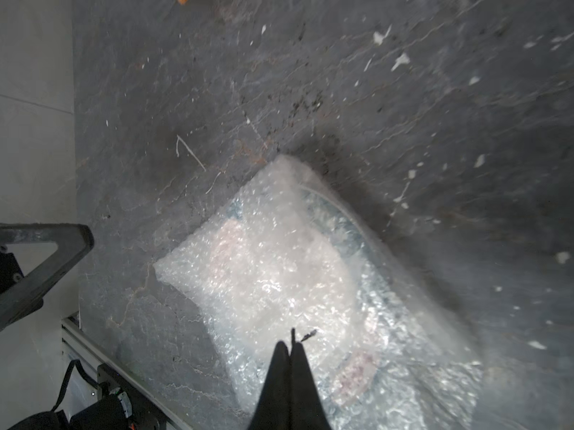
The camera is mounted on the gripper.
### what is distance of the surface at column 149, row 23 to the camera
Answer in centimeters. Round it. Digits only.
34

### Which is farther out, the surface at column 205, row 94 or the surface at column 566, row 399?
surface at column 205, row 94

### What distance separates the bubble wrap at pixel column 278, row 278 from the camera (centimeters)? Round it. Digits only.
18

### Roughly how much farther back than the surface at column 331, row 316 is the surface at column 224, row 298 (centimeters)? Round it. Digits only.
6

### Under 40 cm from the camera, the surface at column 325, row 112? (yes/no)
Yes.

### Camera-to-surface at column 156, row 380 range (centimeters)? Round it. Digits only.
35

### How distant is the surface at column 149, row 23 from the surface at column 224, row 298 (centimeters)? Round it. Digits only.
36

